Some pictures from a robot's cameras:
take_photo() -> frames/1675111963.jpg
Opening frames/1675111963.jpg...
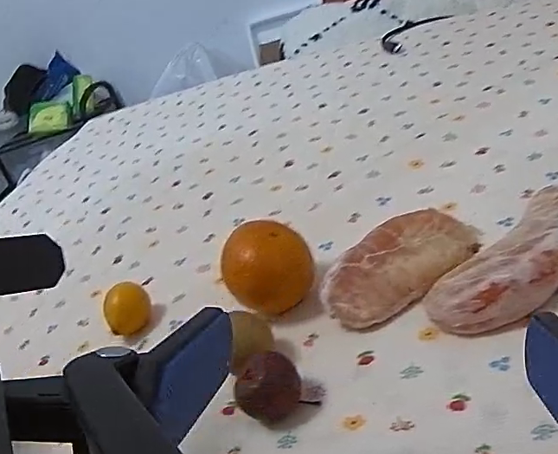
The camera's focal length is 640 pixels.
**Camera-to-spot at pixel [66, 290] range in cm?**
37.8

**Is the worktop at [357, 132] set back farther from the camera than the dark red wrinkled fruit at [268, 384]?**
Yes

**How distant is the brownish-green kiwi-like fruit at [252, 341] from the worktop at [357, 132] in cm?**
20.8

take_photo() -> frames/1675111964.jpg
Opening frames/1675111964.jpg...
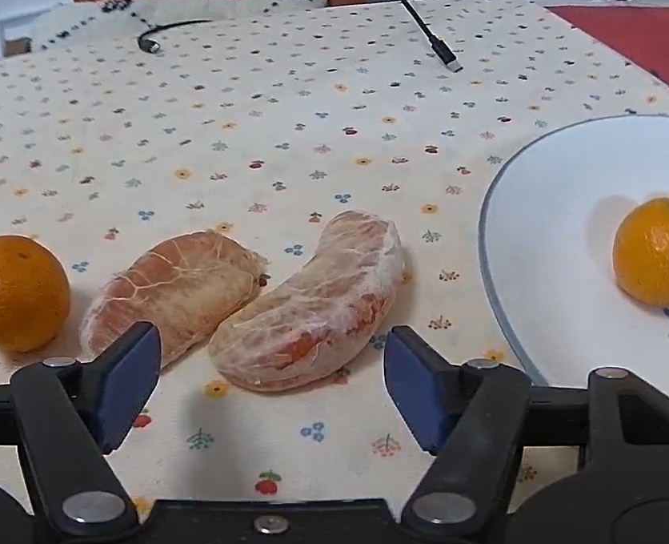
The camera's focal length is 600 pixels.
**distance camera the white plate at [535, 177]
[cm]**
21.2

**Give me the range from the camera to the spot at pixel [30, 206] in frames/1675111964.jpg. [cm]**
26.6

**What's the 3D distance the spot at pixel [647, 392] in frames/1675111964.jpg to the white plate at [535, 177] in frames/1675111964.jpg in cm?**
14.0

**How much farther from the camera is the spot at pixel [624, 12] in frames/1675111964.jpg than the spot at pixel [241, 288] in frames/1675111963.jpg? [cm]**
23.4

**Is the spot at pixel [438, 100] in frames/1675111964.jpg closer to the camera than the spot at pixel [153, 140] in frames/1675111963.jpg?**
Yes

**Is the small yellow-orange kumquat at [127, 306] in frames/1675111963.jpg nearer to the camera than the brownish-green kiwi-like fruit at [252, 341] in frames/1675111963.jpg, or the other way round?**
brownish-green kiwi-like fruit

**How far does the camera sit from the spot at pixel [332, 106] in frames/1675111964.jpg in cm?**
34.1

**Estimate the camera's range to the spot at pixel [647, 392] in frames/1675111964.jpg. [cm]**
8.4

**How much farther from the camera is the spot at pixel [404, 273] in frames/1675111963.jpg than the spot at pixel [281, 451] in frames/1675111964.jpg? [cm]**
9.4

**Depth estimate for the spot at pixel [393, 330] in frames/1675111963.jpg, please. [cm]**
25.1

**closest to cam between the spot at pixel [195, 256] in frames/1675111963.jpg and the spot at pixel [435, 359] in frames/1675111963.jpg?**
spot at pixel [435, 359] in frames/1675111963.jpg

